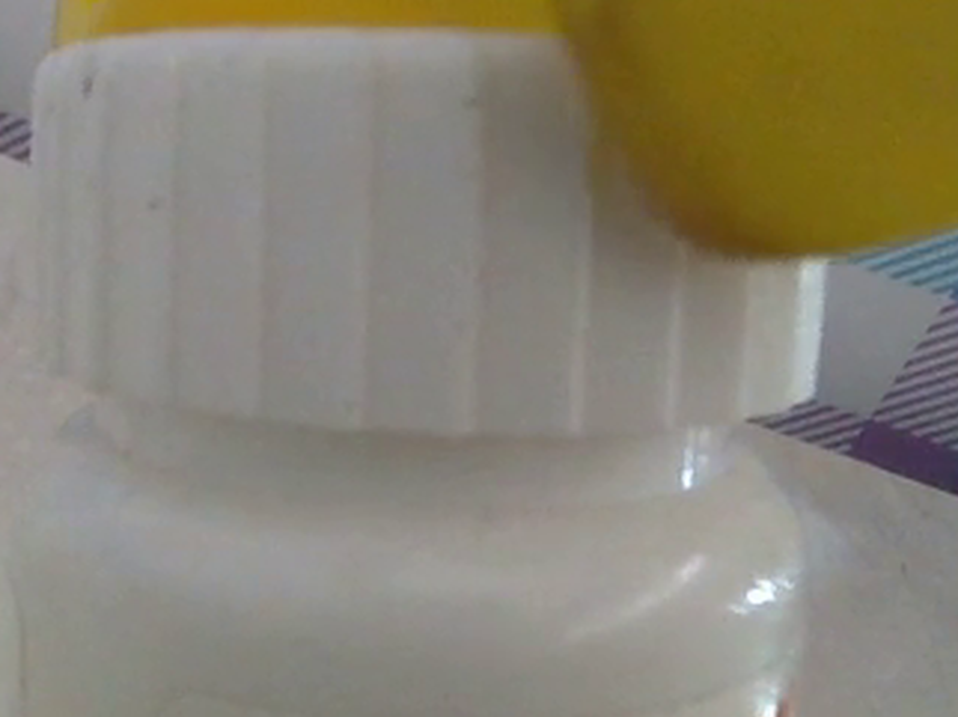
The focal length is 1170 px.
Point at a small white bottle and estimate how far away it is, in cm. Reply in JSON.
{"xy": [409, 575], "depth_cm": 4.9}
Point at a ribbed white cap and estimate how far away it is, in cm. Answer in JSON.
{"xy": [334, 230], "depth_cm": 4.7}
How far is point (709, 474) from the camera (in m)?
0.057
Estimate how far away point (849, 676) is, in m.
0.489
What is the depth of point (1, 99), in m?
0.697
